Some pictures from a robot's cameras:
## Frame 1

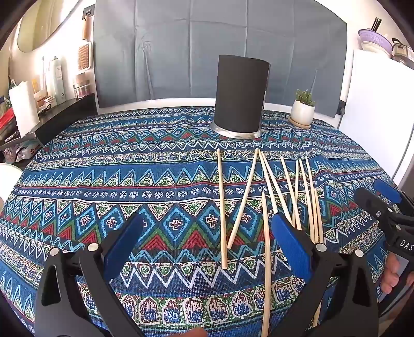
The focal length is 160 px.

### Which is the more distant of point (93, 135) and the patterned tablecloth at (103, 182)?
Point (93, 135).

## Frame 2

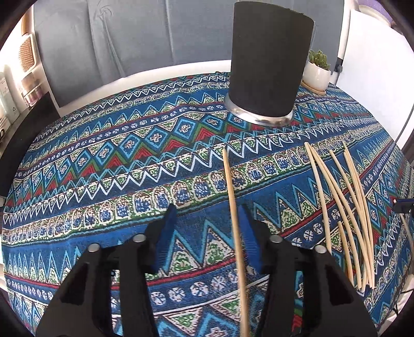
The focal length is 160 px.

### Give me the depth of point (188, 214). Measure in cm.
Approx. 13 centimetres.

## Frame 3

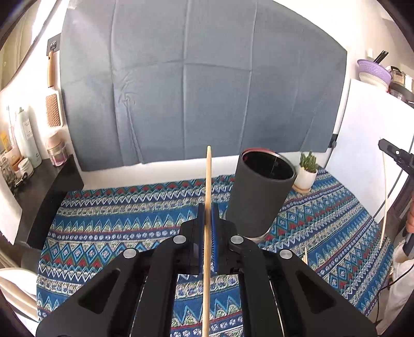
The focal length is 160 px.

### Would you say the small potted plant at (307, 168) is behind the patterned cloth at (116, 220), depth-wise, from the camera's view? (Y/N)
Y.

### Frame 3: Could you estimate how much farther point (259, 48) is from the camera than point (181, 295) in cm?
Approx. 17 centimetres.

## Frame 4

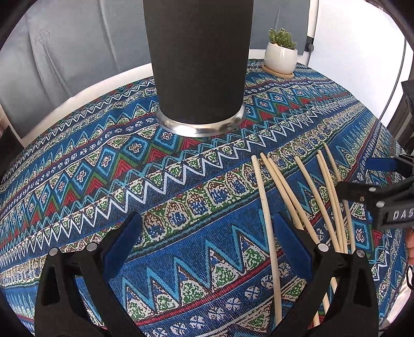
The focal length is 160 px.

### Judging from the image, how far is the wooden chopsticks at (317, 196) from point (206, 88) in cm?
Approx. 14 centimetres.

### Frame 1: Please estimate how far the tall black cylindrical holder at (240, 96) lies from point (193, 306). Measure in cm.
Approx. 31 centimetres.

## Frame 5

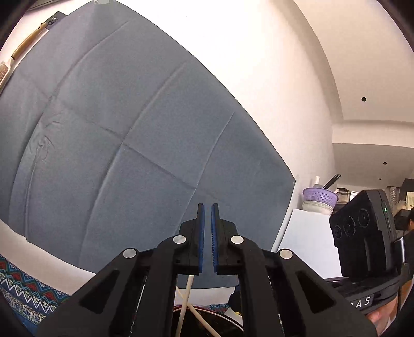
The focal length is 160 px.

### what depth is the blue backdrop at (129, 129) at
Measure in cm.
Approx. 29 centimetres.

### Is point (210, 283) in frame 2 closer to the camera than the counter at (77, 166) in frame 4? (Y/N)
Y.

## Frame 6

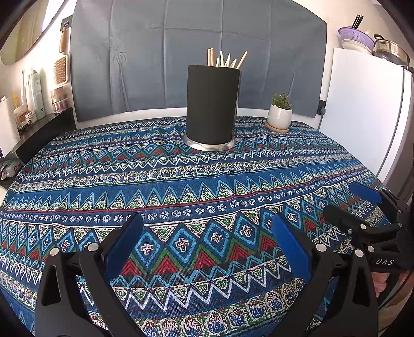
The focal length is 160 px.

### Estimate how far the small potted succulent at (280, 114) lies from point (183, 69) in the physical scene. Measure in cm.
Approx. 36 centimetres.

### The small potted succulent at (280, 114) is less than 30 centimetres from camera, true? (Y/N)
N.

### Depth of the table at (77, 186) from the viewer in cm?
Approx. 20 centimetres.

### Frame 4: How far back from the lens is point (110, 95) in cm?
Approx. 24 centimetres.

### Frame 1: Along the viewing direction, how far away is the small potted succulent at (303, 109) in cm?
Approx. 40 centimetres.

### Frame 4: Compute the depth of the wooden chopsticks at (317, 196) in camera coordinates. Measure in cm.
Approx. 12 centimetres.

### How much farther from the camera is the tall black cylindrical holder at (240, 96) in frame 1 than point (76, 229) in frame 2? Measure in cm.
16 centimetres.

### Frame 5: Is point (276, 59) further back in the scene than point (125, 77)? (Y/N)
Y.

